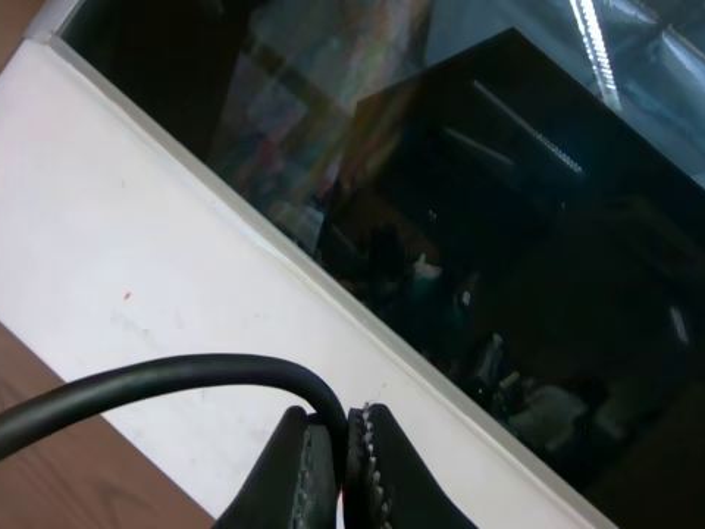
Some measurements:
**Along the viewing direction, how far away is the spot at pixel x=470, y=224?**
26 inches

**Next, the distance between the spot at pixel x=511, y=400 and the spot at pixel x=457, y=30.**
20 inches

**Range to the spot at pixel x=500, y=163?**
26 inches

